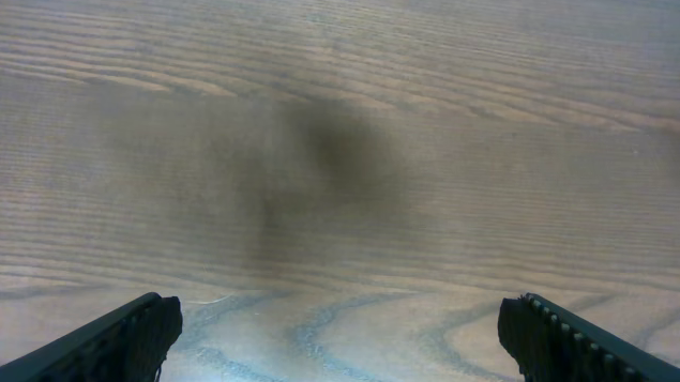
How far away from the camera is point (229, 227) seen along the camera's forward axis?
299mm

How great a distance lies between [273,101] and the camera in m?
0.342

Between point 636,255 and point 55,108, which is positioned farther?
point 636,255

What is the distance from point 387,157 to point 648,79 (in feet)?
1.156

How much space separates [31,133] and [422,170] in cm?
35.3

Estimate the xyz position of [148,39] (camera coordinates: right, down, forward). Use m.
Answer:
(-0.192, -0.152, 0.347)

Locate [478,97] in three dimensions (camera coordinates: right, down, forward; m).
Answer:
(0.150, -0.101, 0.374)

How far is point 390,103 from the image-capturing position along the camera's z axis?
35.8cm

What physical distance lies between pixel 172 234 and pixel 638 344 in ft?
1.397

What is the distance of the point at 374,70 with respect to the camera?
0.369m

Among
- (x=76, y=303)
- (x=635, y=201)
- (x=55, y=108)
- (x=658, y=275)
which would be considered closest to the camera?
(x=76, y=303)

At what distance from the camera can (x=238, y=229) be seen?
30.0 centimetres

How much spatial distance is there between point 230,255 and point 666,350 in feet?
1.318

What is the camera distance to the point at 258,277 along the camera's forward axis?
0.950 ft

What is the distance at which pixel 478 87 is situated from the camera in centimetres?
37.8

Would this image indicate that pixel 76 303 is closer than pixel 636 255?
Yes

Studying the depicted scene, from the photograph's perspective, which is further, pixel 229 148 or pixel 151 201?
pixel 229 148

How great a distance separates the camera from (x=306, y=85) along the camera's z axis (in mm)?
353

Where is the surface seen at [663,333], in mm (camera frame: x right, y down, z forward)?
(300, 132, 317)

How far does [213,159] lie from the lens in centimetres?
31.6

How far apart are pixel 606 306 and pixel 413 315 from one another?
187 millimetres

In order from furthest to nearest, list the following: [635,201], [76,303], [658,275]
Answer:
[635,201], [658,275], [76,303]

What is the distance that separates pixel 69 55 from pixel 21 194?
140 millimetres
